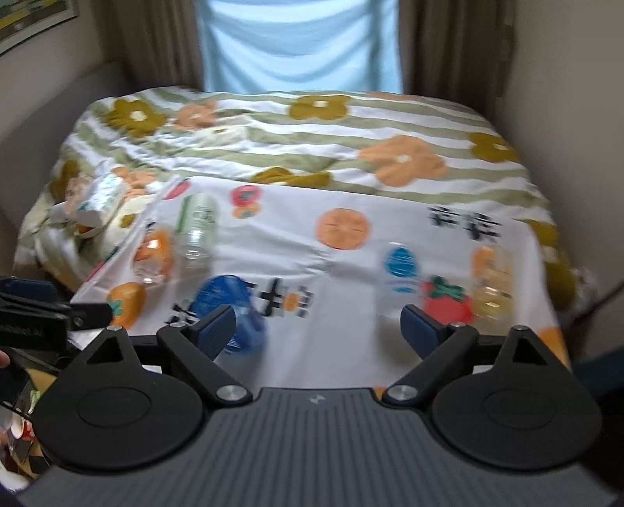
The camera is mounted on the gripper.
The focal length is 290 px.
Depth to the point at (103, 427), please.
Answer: The point at (103, 427) is at a depth of 1.5 in.
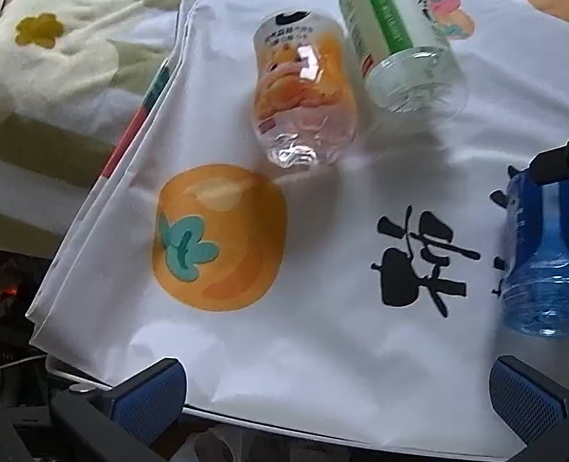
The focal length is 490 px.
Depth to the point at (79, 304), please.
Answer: The point at (79, 304) is at a depth of 8.1 in.
